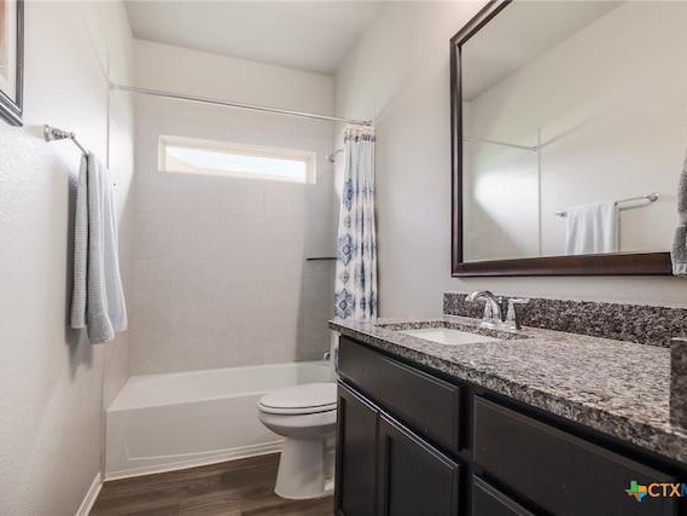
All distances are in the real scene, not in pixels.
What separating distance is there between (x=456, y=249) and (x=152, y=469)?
6.50 ft

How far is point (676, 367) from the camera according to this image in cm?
44

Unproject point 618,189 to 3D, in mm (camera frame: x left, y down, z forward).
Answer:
(-797, -199, 1085)

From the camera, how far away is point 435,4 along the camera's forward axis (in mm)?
1824

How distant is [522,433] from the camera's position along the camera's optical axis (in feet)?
2.09

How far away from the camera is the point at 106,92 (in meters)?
2.00

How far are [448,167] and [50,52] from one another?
5.10 feet

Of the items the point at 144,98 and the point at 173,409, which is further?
the point at 144,98

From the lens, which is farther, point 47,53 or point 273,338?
point 273,338

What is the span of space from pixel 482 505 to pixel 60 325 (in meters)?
1.43

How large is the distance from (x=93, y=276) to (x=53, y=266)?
6.0 inches

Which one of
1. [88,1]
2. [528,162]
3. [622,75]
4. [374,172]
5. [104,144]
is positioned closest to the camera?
[622,75]

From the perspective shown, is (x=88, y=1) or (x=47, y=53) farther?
(x=88, y=1)

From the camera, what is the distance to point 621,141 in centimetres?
108

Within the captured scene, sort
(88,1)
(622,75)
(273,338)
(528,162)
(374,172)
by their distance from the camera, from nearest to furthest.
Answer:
(622,75) → (528,162) → (88,1) → (374,172) → (273,338)

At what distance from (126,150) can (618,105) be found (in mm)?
2536

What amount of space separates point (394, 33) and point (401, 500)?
2.28 metres

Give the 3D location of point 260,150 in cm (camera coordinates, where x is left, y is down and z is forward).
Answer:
(66, -86, 298)

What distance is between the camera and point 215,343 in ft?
9.11

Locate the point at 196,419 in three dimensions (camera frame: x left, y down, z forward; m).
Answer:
(0.84, 0.92, 2.13)

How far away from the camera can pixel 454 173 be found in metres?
1.66

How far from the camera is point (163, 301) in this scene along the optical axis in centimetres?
266

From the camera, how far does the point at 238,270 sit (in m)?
2.85
